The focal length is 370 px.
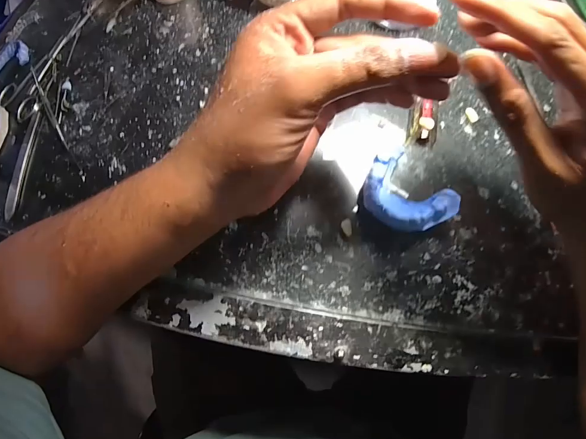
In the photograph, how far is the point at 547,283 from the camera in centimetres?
23.5

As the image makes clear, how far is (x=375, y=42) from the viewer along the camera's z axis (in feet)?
0.475

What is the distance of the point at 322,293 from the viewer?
0.774 feet

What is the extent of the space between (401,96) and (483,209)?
0.426 feet

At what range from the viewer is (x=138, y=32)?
291 millimetres

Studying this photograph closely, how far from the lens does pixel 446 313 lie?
23.1cm

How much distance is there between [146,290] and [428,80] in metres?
0.216

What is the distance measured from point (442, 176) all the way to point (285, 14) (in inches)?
6.60

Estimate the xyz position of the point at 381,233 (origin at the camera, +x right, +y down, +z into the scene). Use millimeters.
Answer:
(60, 10, 246)

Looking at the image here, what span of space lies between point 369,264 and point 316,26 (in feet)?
0.499

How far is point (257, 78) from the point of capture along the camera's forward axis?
149mm

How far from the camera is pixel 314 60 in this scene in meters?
0.144

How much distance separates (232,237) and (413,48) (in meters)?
0.162

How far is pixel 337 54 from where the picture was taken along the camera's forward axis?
0.144 meters

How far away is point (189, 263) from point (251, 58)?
0.141 m

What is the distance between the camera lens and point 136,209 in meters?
0.166

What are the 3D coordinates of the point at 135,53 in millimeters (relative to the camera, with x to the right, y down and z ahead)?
(-145, -147, 284)

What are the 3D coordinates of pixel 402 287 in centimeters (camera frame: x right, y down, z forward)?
(7.3, 4.6, 23.7)
